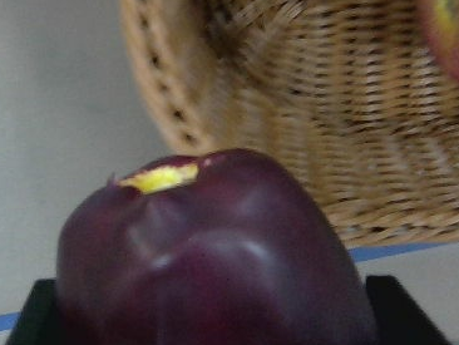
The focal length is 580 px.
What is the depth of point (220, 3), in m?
0.290
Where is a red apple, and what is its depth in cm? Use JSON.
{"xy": [207, 276], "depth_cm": 14.1}
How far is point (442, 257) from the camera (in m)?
0.349
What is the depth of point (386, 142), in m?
0.302
